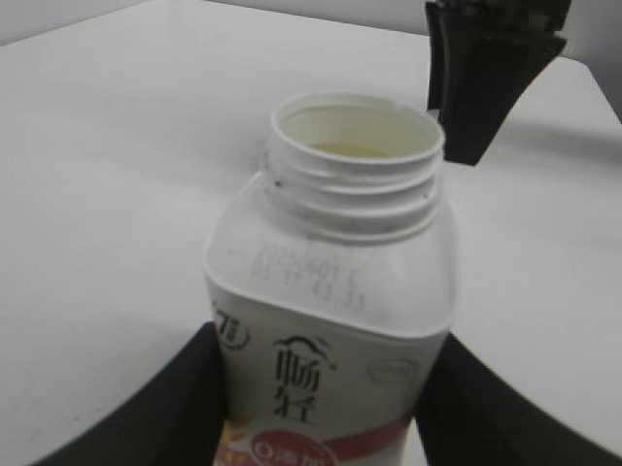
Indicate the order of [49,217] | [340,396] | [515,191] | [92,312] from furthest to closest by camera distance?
[515,191]
[49,217]
[92,312]
[340,396]

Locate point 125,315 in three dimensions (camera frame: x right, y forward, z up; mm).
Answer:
(-77, 200, -41)

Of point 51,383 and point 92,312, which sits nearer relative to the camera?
point 51,383

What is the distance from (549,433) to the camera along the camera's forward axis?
0.240ft

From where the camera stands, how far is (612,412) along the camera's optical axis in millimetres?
179

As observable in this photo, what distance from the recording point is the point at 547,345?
0.671ft

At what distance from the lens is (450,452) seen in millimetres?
93

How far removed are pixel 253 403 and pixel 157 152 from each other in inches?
9.91

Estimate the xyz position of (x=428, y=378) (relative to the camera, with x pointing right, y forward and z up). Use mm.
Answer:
(25, 103, -34)

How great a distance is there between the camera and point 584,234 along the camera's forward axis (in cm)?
27.8

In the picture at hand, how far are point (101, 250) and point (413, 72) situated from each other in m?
0.390

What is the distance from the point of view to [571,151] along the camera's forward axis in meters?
0.373

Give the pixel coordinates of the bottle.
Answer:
[330,290]

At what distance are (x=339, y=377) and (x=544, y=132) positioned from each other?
37.7cm

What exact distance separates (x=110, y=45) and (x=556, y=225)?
462 mm

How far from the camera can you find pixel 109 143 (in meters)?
0.327

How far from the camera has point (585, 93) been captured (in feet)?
1.625

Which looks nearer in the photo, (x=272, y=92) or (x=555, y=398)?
(x=555, y=398)
